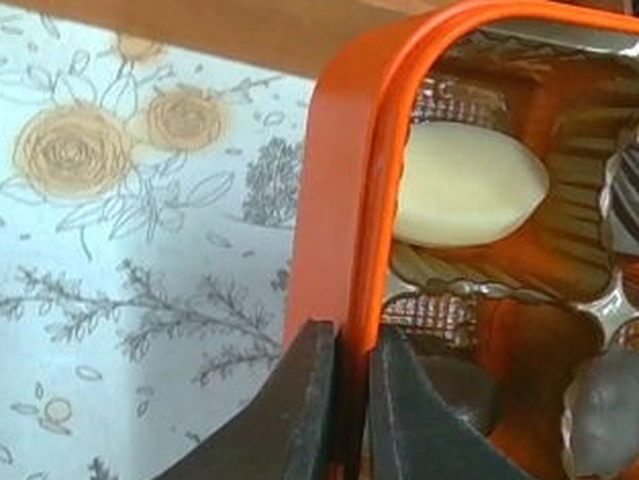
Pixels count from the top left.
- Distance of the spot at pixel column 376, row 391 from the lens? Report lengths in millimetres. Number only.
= 113
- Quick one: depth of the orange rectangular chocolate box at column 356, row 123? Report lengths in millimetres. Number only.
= 144
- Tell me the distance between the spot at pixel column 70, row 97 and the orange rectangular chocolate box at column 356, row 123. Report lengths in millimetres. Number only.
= 203
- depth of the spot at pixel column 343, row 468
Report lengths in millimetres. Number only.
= 129
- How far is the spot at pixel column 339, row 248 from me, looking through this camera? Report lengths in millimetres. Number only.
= 145
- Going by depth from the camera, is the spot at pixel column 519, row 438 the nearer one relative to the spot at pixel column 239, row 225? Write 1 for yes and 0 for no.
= 1
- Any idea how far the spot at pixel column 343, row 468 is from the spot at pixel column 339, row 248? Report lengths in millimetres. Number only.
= 36
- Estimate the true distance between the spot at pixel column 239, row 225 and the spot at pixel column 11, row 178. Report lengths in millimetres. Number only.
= 78
